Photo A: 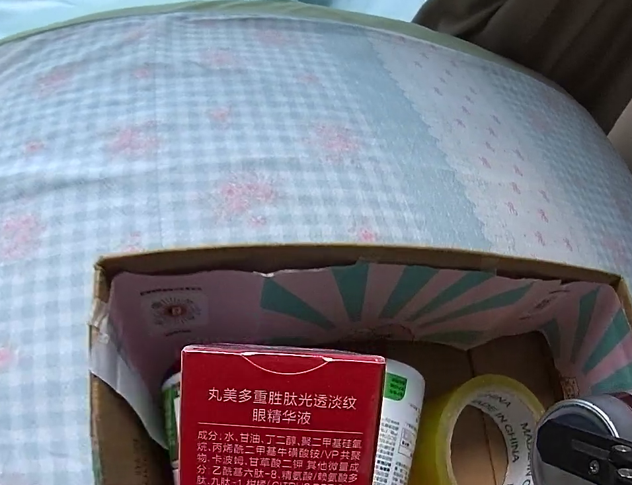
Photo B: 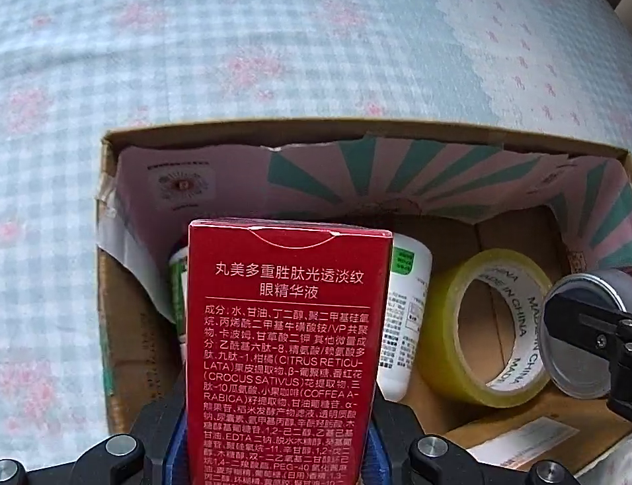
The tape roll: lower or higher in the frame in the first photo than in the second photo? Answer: lower
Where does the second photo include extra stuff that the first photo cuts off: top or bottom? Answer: bottom
